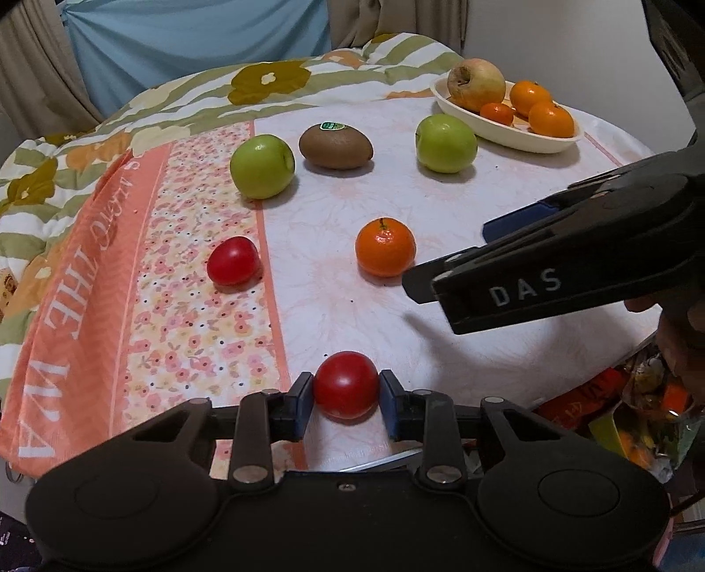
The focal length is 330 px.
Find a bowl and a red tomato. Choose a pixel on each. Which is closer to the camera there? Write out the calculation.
Bowl: at (506, 132), depth ≈ 26.6 cm
Red tomato: at (345, 383), depth ≈ 13.9 cm
Compare the depths: 13.9 < 26.6
Closer to the camera: red tomato
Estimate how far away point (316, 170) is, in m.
0.278
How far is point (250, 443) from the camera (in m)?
0.075
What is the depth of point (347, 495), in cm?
5.7
